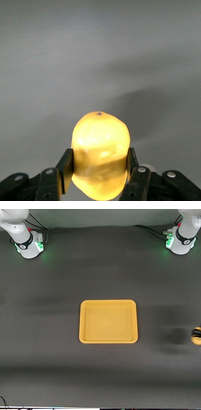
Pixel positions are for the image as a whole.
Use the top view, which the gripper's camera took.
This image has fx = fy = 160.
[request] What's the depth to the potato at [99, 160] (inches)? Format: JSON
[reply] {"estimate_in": 5.7}
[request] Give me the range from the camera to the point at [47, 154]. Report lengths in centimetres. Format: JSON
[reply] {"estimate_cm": 31.0}
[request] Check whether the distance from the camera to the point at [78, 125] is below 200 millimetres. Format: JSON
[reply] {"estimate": true}
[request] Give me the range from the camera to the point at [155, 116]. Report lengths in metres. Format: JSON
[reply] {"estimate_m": 0.288}
